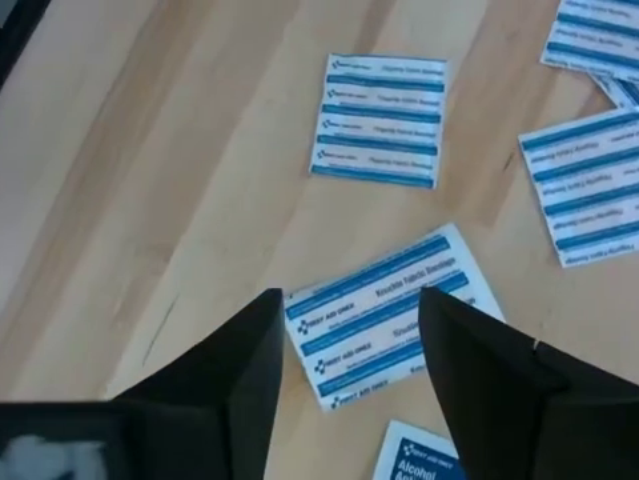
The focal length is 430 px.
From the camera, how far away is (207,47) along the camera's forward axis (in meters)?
0.23

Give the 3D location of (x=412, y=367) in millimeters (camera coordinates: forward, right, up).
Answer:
(192, 41, -56)

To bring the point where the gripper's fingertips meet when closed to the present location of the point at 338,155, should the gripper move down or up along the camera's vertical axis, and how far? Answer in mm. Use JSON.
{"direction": "up", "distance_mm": 59}

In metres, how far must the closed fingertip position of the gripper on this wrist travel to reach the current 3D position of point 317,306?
0.09

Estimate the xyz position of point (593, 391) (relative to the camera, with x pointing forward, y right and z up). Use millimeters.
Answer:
(59, 37, -21)

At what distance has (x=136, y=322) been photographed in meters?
0.21

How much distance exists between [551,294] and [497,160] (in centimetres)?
6.4

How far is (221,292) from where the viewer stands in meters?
0.21

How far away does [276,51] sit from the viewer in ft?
0.74

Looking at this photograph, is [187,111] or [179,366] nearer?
[179,366]

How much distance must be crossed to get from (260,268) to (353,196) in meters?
0.06

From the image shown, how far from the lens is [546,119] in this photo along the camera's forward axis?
201 millimetres

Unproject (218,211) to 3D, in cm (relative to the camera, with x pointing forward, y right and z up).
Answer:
(21.6, -5.0, 1.4)

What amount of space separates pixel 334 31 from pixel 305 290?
13.3 centimetres

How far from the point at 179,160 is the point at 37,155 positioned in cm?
8.3

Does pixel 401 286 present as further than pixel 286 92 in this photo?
No

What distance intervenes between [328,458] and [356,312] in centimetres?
6.5

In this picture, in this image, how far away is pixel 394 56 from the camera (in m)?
0.22

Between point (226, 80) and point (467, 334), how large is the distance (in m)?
0.19

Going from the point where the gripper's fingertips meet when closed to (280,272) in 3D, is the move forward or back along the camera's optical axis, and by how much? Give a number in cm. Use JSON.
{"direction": "forward", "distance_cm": 9.8}

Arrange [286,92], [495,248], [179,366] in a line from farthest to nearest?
[286,92]
[495,248]
[179,366]

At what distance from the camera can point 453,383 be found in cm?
8.7

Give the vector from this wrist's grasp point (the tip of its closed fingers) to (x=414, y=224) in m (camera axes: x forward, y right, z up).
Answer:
(0.093, 0.034, 0.025)

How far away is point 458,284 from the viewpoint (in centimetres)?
19.5

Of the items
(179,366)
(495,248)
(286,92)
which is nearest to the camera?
(179,366)

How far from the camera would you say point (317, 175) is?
21.2 cm

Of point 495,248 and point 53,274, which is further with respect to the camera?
point 53,274
